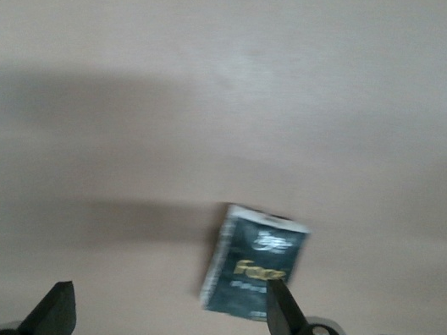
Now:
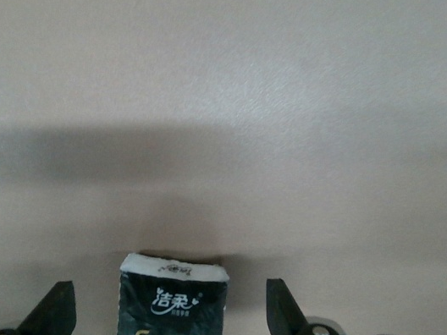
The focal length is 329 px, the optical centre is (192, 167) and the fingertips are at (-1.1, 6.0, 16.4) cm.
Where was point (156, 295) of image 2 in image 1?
[257, 236]
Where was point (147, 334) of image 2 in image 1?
[246, 263]
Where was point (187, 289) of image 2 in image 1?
[280, 235]
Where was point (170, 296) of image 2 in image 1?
[269, 238]
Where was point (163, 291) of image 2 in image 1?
[263, 234]
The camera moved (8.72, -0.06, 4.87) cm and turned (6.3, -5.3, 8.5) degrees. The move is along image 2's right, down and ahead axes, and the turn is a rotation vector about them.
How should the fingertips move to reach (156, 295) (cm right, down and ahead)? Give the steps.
Match in image 1: (257, 236)
Lens distortion: small
Corrected for the turn = (257, 236) rotated by (-6.3, 5.3, -8.5) degrees = (304, 264)
Disparity in x = 304 - 156 = 148 px
Pixels from centre = 304 - 192 = 112 px
Depth = (focal length * move right - pixels from centre * move ahead) / disparity = (329 * 8.72 - 112 * 4.87) / 148 = (2868.88 - 545.44) / 148 = 2323.44 / 148 = 15.7 cm
Right of the camera = (x - centre x) * depth / focal length = (156 - 192) * 15.7 / 329 = -1.7 cm
Down from the camera = (y - centre y) * depth / focal length = (295 - 167) * 15.7 / 329 = 6.1 cm
From the fingertips = (right, down, depth) - fingertips = (-1.7, 6.1, 15.7) - (-1.1, 6.0, 16.4) = (-0.6, 0.1, -0.7) cm
Between the fingers? yes
